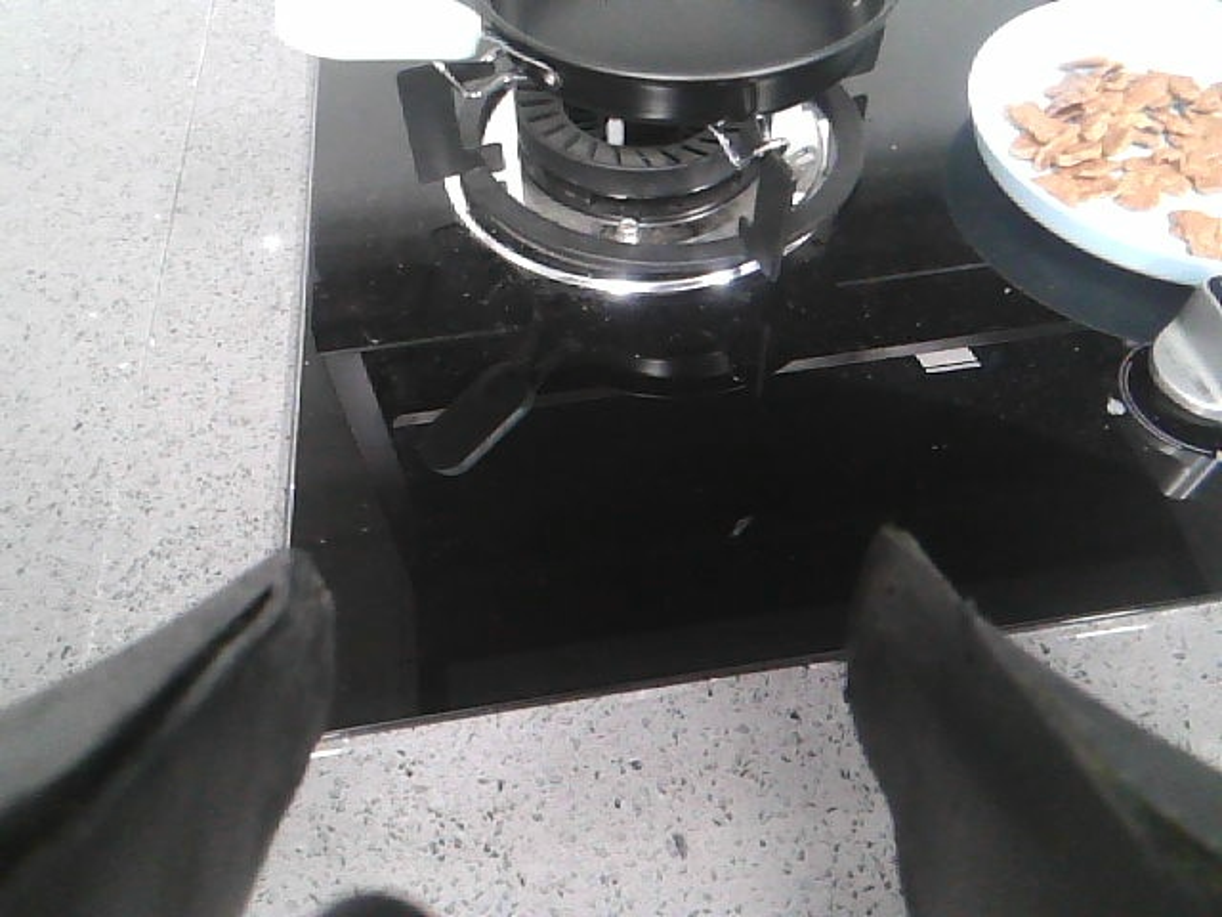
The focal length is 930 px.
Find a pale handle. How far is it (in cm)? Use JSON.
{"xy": [340, 29], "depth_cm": 31.5}
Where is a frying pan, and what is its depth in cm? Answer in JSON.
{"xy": [684, 62], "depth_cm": 33.9}
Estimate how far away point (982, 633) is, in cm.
8.9
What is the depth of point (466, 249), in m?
0.387
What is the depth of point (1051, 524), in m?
0.300
